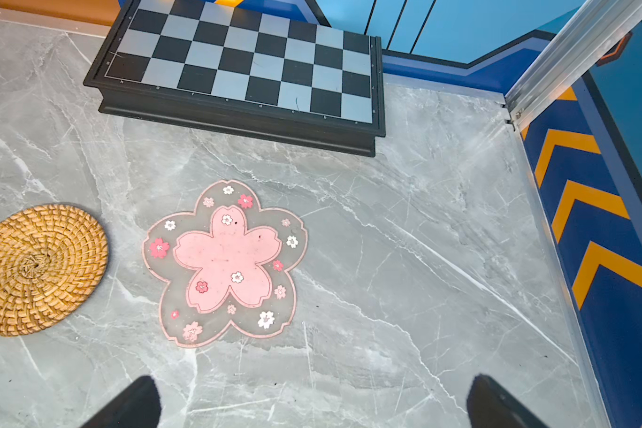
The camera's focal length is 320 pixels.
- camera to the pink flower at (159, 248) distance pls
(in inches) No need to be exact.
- 12 in.
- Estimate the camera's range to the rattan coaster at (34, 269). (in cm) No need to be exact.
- Maybe 27 cm.
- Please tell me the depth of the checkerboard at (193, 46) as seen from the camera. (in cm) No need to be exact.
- 36 cm, roughly.
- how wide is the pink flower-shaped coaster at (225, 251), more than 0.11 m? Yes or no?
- Yes
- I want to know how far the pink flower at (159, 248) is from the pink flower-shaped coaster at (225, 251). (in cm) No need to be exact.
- It comes to 6 cm.
